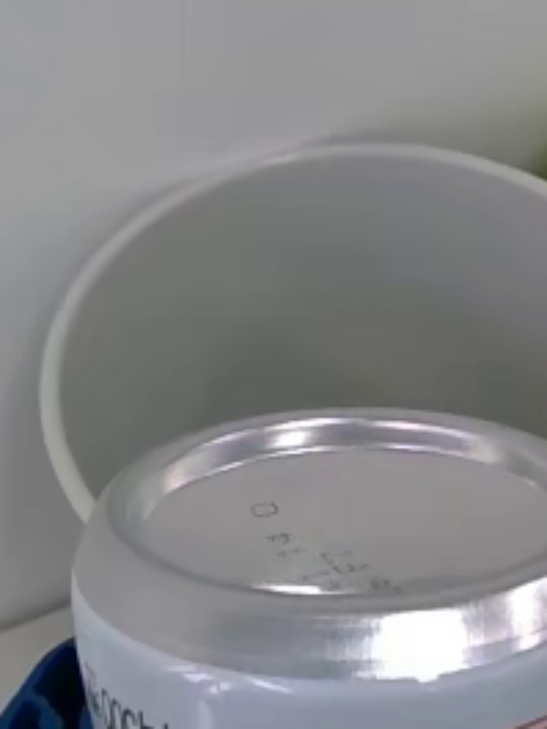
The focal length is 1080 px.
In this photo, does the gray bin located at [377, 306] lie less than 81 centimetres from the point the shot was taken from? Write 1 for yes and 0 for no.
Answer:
1
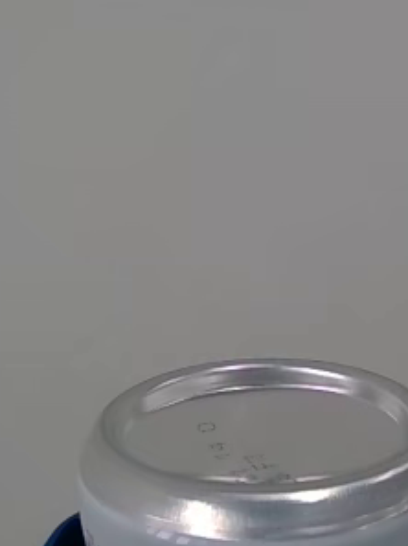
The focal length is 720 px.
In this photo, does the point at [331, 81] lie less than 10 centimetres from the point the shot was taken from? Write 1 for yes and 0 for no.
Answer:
0
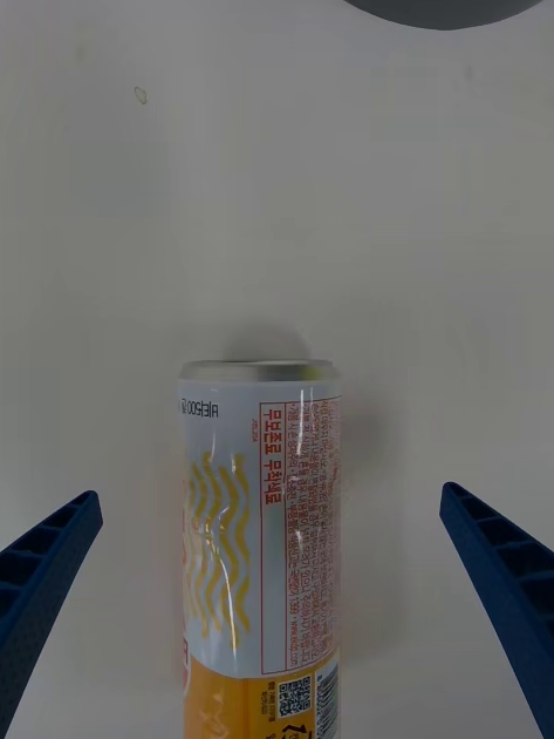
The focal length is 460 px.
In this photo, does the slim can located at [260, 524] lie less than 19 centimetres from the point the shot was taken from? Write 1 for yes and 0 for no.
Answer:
1
